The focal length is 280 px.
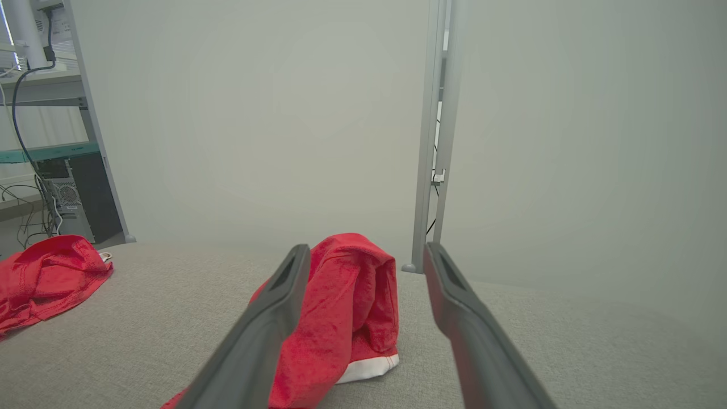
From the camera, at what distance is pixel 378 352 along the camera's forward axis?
26.6cm

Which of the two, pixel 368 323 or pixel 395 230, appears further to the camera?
pixel 395 230

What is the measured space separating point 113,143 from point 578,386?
47.16 inches

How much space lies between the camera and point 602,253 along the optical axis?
63.0 cm

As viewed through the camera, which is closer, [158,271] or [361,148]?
[158,271]

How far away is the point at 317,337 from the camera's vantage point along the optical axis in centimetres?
20.7

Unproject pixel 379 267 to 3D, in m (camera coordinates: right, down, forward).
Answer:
(0.014, 0.035, 0.240)

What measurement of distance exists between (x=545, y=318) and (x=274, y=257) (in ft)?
1.439

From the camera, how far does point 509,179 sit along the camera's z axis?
635 mm

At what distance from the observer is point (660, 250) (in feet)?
1.946

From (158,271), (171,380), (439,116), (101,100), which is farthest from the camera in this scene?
(101,100)

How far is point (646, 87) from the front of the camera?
512 millimetres

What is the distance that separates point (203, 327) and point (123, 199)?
861mm

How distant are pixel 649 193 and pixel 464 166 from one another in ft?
1.248

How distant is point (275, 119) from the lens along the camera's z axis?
711mm

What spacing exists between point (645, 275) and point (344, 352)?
2.543 ft

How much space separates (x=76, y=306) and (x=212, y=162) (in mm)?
520

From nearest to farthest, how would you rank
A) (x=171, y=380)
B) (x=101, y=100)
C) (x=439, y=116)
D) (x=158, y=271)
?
(x=171, y=380), (x=158, y=271), (x=439, y=116), (x=101, y=100)

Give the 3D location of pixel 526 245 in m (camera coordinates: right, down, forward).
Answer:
(0.393, 0.046, 0.672)

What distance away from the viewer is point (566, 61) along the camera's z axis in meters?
0.536

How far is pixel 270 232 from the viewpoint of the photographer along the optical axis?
823 mm

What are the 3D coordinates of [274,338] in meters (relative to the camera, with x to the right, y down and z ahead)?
(-0.025, 0.031, 0.078)

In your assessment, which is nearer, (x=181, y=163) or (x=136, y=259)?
(x=136, y=259)
